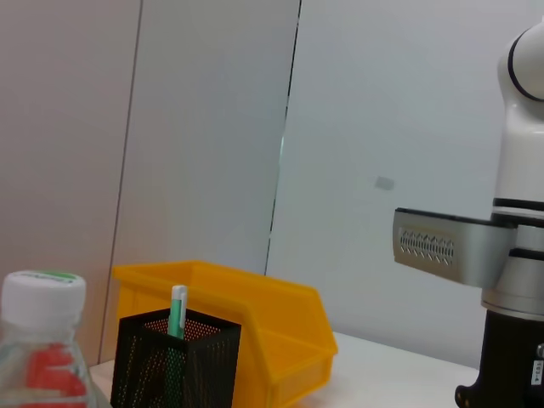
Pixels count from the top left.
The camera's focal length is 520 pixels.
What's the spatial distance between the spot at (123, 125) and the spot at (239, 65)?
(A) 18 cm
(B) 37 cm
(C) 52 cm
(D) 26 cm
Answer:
D
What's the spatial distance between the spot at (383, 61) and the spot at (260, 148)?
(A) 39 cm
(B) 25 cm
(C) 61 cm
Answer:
B
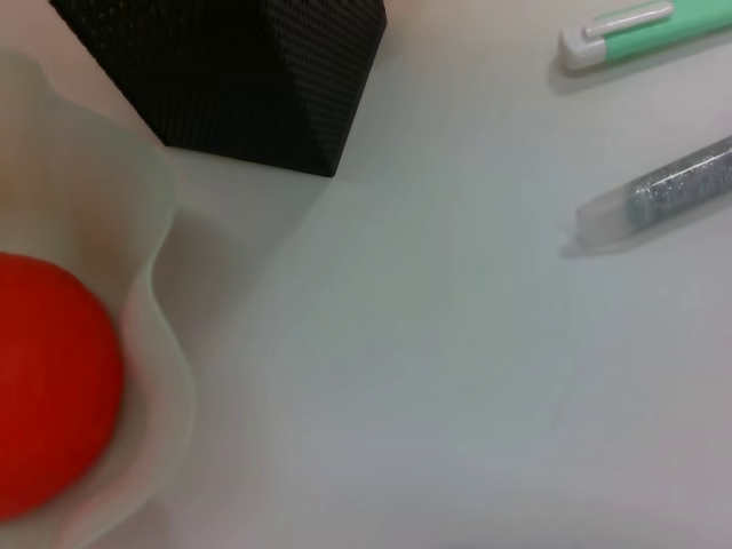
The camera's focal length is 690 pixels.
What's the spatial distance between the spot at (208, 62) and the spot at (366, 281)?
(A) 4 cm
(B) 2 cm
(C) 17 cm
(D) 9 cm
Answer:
D
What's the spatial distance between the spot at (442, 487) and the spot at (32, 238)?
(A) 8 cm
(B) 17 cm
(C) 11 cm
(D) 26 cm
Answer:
B
